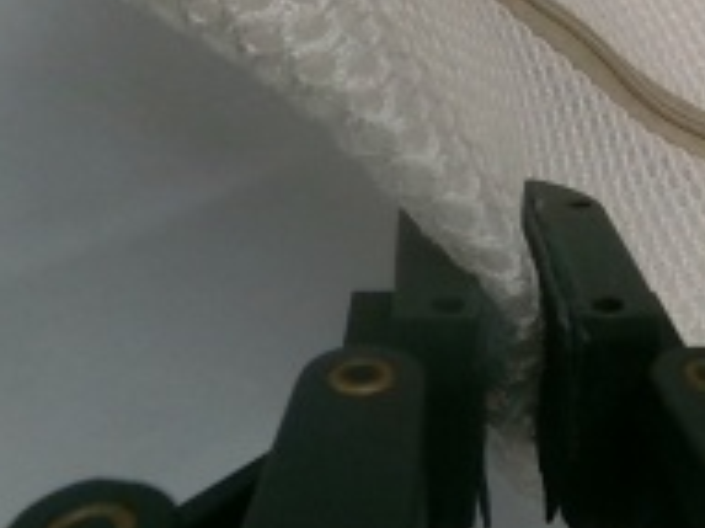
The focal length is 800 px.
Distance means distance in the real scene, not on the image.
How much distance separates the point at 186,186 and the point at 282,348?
32 mm

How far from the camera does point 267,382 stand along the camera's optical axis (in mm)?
128

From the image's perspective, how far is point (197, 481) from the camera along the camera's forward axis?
0.397 ft

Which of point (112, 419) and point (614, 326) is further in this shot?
point (112, 419)

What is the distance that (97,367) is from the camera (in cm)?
12.4

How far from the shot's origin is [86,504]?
6.1 cm

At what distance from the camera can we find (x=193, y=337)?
12.8 cm

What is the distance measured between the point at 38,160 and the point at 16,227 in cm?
1.2

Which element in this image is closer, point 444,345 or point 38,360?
point 444,345

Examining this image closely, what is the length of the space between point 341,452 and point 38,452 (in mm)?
71

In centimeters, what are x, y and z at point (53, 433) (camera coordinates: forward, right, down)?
(12.0, -4.2, 2.4)

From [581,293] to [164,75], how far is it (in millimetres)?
92

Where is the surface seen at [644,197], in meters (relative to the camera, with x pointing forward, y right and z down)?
(0.133, 0.050, -0.011)

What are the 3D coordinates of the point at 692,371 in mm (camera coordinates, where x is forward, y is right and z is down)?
(70, 30, 10)

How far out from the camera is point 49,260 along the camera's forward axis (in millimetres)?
127

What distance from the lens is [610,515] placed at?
0.259 feet

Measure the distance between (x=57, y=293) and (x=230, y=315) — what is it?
1.03 inches

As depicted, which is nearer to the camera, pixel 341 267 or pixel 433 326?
pixel 433 326

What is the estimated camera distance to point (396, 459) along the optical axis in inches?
2.44

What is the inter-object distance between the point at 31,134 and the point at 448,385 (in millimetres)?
89

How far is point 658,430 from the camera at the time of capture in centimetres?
6.8
